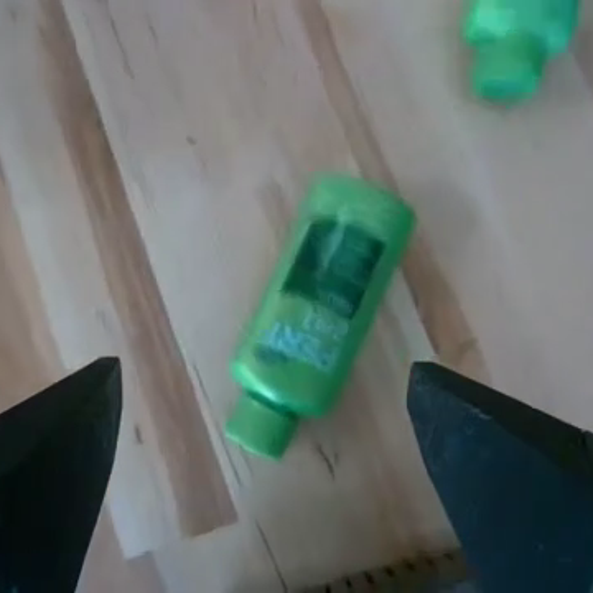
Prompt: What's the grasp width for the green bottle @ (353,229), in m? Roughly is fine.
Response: Around 0.04 meters.

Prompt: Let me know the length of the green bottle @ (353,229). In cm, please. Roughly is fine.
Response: Around 10 centimeters.

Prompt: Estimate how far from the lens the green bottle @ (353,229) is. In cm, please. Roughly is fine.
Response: Around 18 centimeters.

